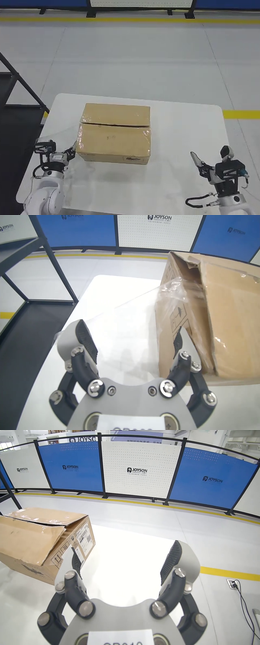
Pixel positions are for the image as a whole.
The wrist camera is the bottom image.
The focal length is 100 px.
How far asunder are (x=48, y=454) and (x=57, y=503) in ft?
3.587

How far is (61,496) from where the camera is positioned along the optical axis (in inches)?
94.50

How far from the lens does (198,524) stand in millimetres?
1727

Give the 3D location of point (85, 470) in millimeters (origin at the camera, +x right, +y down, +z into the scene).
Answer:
(-936, -1416, 2135)

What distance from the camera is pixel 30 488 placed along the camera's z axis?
2.525 m

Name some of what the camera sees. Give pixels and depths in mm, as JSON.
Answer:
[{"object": "box", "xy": [40, 540], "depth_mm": 267}]

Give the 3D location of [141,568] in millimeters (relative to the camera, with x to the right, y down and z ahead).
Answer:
(57, 138, 394)

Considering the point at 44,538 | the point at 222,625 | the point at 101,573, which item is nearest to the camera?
the point at 44,538

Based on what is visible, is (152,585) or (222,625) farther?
(222,625)

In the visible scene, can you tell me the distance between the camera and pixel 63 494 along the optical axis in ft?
8.128

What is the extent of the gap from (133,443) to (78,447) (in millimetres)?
1072

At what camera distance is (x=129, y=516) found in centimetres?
183.0

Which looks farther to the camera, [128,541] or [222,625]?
[222,625]

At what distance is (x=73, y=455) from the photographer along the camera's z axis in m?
1.951

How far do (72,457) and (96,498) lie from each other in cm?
94.5

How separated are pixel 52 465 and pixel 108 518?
195.3 centimetres

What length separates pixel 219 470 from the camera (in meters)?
1.721

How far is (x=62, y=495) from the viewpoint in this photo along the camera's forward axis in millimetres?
2439
